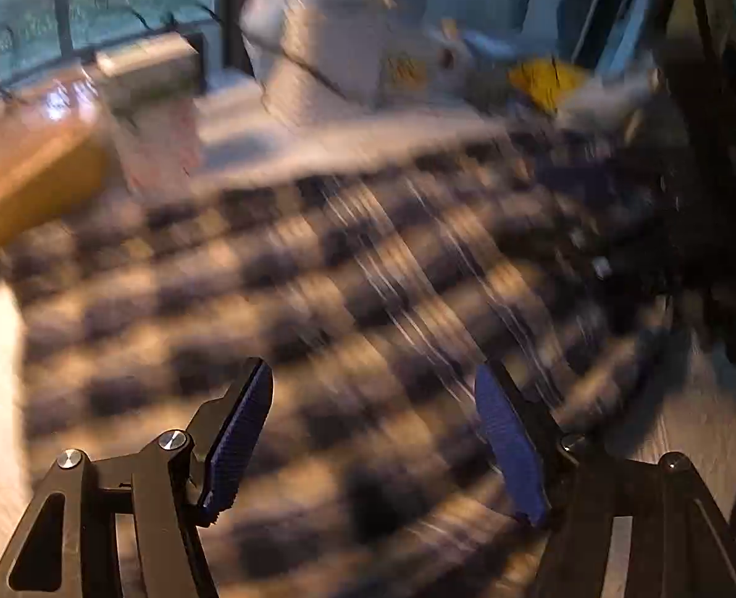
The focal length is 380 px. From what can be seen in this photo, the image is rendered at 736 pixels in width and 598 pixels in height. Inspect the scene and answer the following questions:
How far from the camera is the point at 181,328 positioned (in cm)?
16.4

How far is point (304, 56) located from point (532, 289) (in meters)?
0.250

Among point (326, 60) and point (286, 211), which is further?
point (326, 60)

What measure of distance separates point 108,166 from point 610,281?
0.357 meters

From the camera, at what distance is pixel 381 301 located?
0.595ft

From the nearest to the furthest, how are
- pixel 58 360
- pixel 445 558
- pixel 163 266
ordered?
1. pixel 445 558
2. pixel 58 360
3. pixel 163 266

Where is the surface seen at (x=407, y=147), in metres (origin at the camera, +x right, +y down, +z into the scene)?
(0.034, -0.129, 0.306)

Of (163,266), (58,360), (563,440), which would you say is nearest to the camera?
(563,440)

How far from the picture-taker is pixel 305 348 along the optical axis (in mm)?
166

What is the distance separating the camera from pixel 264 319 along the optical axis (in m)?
0.173

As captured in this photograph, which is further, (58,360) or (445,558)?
(58,360)

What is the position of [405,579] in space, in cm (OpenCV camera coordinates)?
(1.3, 10.5, 11.3)

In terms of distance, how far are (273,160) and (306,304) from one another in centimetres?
15.0

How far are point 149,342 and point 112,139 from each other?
0.154 meters

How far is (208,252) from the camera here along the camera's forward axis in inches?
7.58

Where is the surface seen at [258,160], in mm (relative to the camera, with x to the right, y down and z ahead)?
(-85, -106, 272)

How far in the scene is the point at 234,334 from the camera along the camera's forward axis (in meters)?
0.166

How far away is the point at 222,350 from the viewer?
0.160 m

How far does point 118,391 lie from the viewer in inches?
5.56

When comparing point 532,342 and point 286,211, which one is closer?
point 532,342

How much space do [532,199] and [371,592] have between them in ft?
0.803

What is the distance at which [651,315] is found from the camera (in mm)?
213
